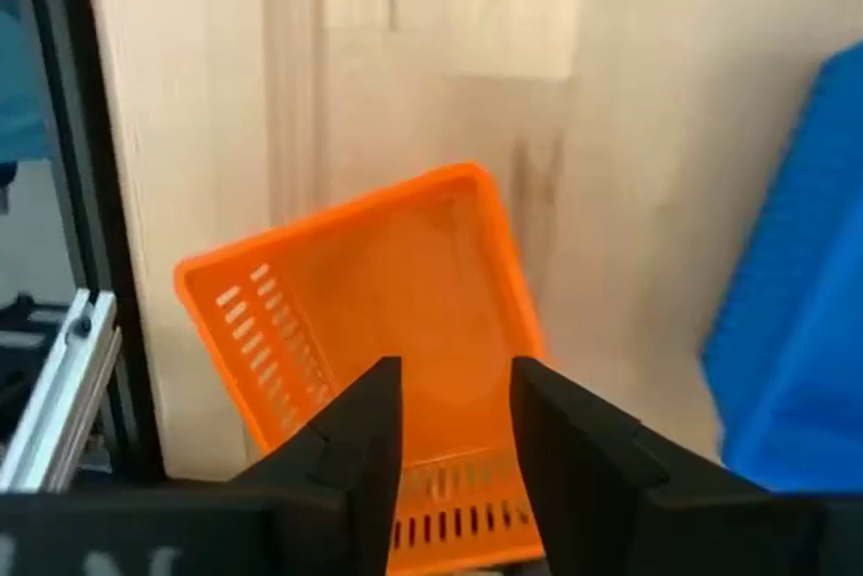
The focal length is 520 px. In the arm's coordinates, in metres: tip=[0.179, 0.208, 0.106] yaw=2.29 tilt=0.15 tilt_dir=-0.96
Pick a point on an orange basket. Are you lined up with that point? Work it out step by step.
Orange basket: pixel (387, 279)
Where the gripper would land: (479, 247)
Gap right in the image ≈ -0.037 m
Gap up in the image ≈ -0.014 m
Image right, in the arm's axes = (cos(yaw), sin(yaw)) = (cos(2.29), sin(2.29)) = (-0.659, 0.752)
Image up, in the arm's axes = (-sin(yaw), cos(yaw)) = (-0.752, -0.659)
Move = gap right × image right + gap up × image up = -0.037 × (-0.659, 0.752) + (-0.014) × (-0.752, -0.659) = (0.035, -0.019) m
New position = tip + move = (0.179, 0.208) + (0.035, -0.019) = (0.214, 0.189) m
Distance to move = √(0.035² + (-0.019)²) = 0.040 m
Lined up (within 0.02 m)? 0.040 ≥ 0.02, so no
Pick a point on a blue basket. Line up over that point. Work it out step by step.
Blue basket: pixel (835, 352)
Where the gripper would land: (479, 247)
Gap right in the image ≈ 0.147 m
Gap up in the image ≈ -0.040 m
Image right, in the arm's axes = (cos(yaw), sin(yaw)) = (cos(2.29), sin(2.29)) = (-0.659, 0.752)
Image up, in the arm's axes = (-sin(yaw), cos(yaw)) = (-0.752, -0.659)
Move = gap right × image right + gap up × image up = 0.147 × (-0.659, 0.752) + (-0.040) × (-0.752, -0.659) = (-0.067, 0.137) m
New position = tip + move = (0.179, 0.208) + (-0.067, 0.137) = (0.112, 0.345) m
Distance to move = √((-0.067)² + 0.137²) = 0.153 m
Lined up to begin with (within 0.02 m)? 0.153 ≥ 0.02, so no
